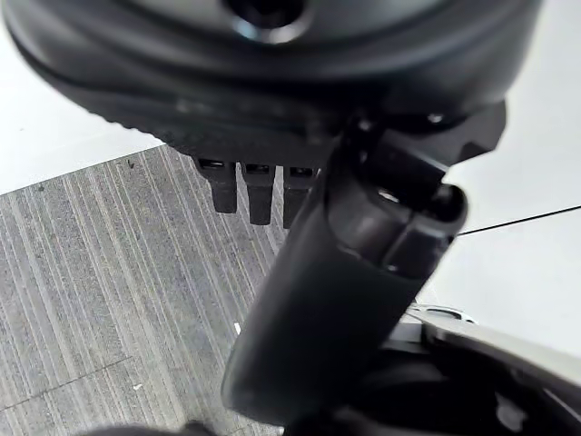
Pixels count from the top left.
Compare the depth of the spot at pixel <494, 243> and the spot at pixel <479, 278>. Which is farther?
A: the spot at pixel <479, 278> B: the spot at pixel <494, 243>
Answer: A
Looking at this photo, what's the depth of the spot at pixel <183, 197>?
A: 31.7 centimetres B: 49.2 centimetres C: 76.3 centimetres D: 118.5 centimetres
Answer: C
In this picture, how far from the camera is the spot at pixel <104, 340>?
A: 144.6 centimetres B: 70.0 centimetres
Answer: B
